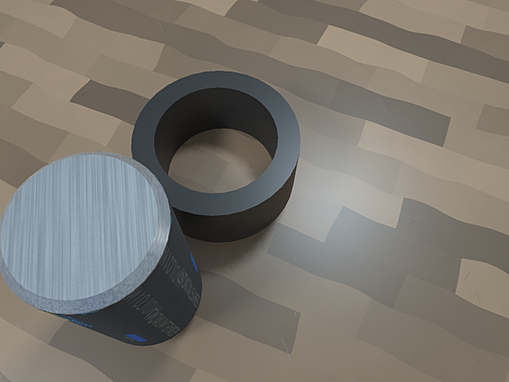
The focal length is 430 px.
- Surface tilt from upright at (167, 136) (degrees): 0
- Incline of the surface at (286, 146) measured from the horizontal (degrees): 0
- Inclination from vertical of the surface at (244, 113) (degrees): 0
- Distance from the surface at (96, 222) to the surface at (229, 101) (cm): 15.6
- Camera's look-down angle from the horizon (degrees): 65
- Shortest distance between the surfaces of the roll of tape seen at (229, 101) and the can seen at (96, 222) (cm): 0.9
